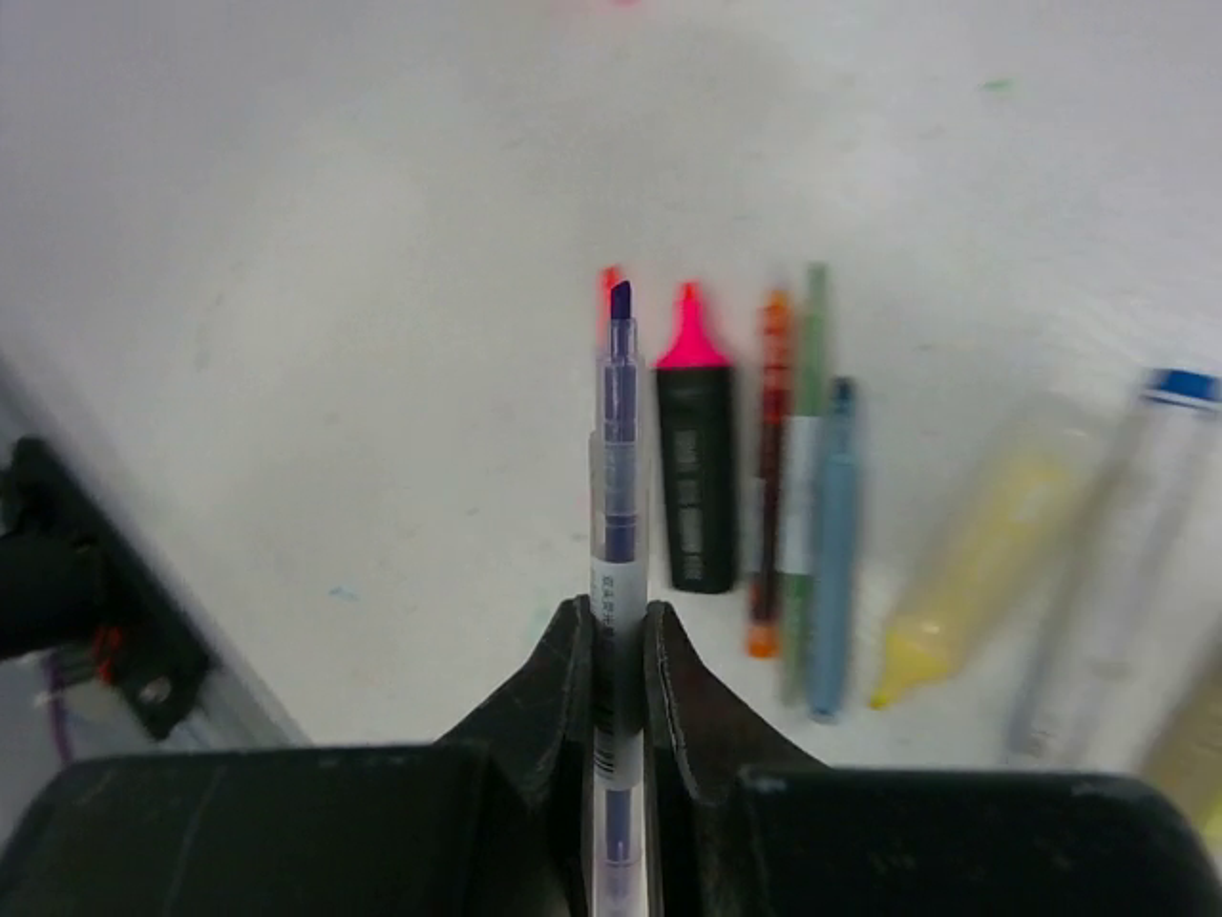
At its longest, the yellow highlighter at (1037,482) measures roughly 10 centimeters.
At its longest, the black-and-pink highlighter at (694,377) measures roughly 10 centimeters.
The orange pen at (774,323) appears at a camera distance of 23 centimeters.
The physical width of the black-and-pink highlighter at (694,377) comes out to 2 centimeters.
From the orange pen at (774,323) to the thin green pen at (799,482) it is 5 centimeters.
